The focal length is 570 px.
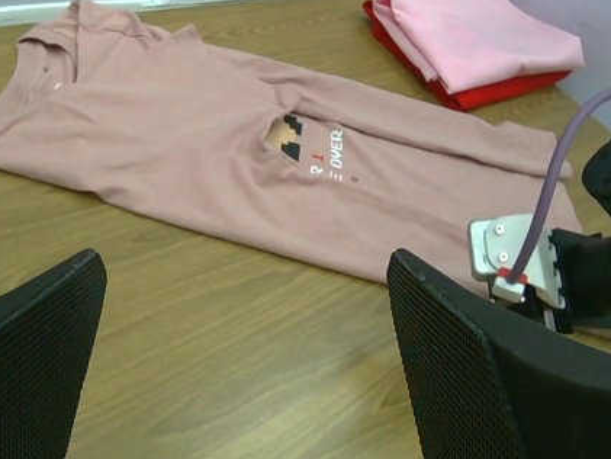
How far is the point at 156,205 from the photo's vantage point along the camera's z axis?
0.49 metres

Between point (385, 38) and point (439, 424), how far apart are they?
0.72 meters

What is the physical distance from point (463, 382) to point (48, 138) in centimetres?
48.1

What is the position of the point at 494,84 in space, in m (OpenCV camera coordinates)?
(0.247, -0.190, 0.751)

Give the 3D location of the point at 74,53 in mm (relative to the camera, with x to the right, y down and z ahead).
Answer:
(-243, -185, 570)

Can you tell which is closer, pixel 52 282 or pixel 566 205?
pixel 52 282

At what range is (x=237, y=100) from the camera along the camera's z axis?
23.88 inches

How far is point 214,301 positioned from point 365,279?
0.467 ft

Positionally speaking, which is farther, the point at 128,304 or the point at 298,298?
the point at 298,298

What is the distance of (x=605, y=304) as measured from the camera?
427mm

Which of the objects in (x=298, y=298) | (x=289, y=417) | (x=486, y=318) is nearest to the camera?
(x=486, y=318)

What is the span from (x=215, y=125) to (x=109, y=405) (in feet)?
0.97

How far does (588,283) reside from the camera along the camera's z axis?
428 mm

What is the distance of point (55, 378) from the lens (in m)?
0.12

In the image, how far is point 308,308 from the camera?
1.584 feet

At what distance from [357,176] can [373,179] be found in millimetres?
18

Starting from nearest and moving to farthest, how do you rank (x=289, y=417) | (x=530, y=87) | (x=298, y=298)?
(x=289, y=417)
(x=298, y=298)
(x=530, y=87)

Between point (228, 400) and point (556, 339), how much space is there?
14.01 inches

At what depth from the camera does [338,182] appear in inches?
22.91

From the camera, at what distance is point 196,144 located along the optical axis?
21.58 inches

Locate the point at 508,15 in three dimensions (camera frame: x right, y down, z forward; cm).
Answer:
(30.5, -32.2, 85.1)

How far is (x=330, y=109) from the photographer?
2.124 feet

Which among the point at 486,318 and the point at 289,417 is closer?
the point at 486,318
